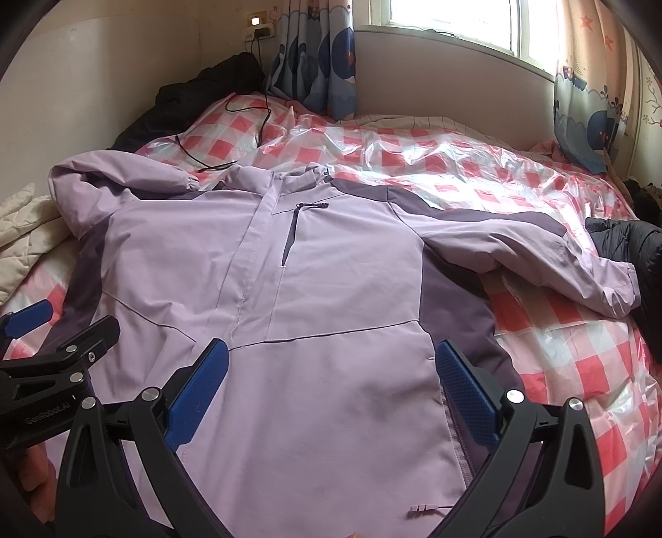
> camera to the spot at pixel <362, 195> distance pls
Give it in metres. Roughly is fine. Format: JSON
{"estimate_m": 0.42}
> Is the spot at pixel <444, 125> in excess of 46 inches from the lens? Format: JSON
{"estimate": false}
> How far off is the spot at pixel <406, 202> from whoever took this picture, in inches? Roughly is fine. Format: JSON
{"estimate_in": 16}
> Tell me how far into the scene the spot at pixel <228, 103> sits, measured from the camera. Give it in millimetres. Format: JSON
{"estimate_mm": 629}
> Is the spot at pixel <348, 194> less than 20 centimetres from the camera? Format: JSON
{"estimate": false}
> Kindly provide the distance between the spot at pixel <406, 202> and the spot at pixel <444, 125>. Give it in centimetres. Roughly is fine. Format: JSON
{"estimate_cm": 58}
